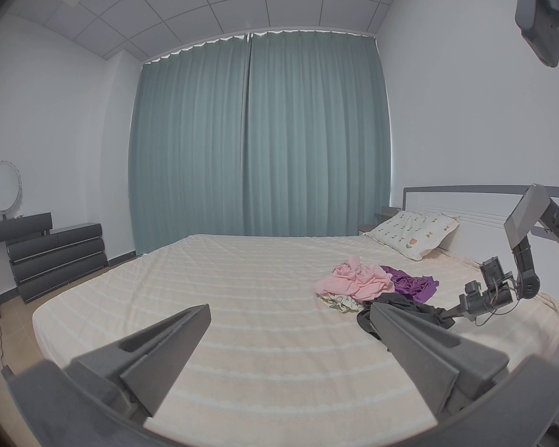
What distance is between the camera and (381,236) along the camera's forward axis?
4.040 feet

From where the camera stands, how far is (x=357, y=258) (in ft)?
2.083

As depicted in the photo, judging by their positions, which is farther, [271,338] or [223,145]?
[223,145]

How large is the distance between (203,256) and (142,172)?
184.3cm

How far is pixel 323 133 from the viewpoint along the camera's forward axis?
1.682 m

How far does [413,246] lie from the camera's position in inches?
34.40

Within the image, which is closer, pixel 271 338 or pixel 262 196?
pixel 271 338

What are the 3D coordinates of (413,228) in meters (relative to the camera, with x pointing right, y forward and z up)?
(0.911, 1.006, -0.033)

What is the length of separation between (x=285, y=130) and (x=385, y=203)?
136.2 centimetres

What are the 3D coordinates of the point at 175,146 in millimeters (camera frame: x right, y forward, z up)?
(-1274, 1854, 930)

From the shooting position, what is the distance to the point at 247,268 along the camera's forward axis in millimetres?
864

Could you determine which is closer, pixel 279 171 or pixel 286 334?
pixel 286 334

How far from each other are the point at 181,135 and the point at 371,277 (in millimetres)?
2331

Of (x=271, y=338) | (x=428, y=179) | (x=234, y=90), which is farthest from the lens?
(x=234, y=90)

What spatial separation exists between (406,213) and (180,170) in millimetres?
2411

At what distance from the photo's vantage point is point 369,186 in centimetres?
175.7

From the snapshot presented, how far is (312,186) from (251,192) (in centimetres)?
65.2

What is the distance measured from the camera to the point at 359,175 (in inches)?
68.68

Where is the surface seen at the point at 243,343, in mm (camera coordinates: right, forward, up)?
(-93, 389, -304)

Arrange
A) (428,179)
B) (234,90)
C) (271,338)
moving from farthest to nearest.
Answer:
(234,90) > (428,179) > (271,338)

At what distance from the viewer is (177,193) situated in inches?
77.13

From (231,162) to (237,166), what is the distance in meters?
0.075

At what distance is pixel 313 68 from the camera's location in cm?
156.3
